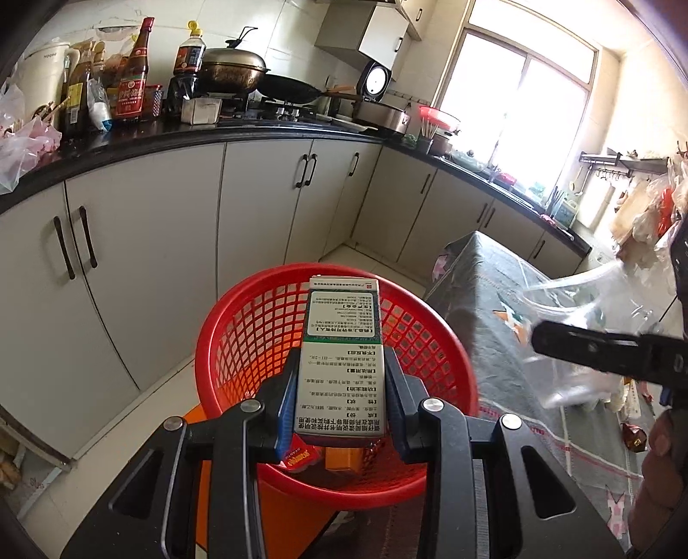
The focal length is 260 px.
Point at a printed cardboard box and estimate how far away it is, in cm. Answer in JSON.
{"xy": [342, 361], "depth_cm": 10.3}
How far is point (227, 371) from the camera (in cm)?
18.4
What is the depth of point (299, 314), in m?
0.26
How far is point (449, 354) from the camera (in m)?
0.21
